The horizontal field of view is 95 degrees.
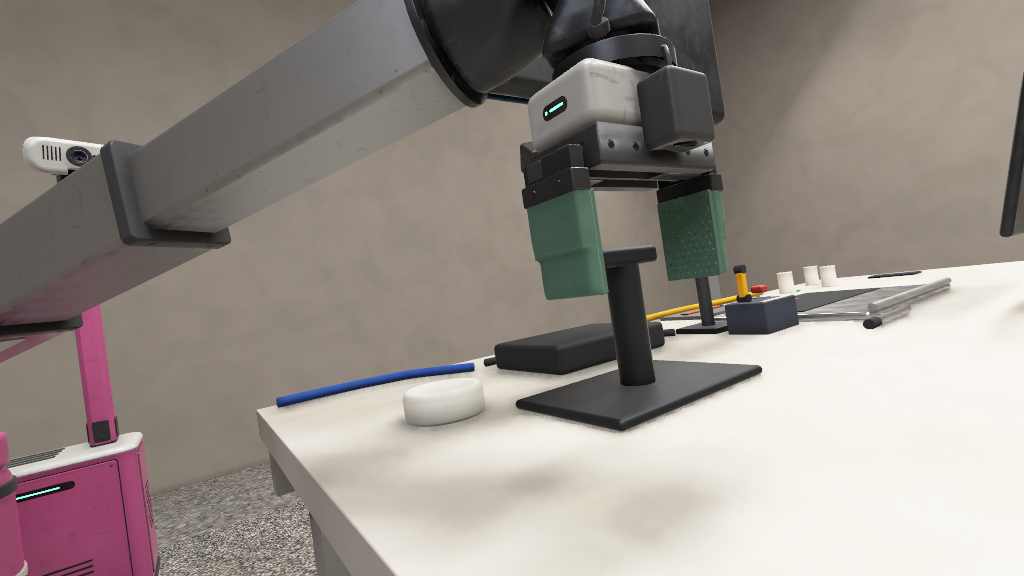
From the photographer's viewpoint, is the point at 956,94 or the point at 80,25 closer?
the point at 80,25

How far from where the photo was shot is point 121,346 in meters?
2.76

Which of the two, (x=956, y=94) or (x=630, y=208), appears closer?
(x=956, y=94)

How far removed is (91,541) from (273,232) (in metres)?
2.65

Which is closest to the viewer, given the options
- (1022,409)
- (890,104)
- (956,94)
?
(1022,409)

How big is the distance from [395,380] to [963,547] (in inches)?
33.46

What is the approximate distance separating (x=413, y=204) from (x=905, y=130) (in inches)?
169.26

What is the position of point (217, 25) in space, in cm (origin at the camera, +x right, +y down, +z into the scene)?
(-200.6, -178.8, 318.8)

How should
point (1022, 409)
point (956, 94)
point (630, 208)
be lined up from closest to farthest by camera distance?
point (1022, 409)
point (956, 94)
point (630, 208)

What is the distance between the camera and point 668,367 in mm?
646

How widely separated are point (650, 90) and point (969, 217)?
5131mm

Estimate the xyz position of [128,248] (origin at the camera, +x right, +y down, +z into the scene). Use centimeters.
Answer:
(-32.3, -3.3, 39.4)

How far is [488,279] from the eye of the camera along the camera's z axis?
4.22 metres

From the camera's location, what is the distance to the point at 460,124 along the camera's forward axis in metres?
4.20

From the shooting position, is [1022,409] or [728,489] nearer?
[728,489]

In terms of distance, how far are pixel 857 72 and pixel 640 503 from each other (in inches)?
216.10

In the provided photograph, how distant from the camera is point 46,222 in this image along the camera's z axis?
0.42 meters

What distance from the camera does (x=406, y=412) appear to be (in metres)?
0.58

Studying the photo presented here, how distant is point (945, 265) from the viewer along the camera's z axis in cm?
395.9

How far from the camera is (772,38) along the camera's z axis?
4864 millimetres

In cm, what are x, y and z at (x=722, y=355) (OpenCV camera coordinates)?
(33.1, 10.6, 73.5)

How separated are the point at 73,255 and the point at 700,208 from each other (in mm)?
514

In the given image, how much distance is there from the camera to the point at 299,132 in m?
0.32
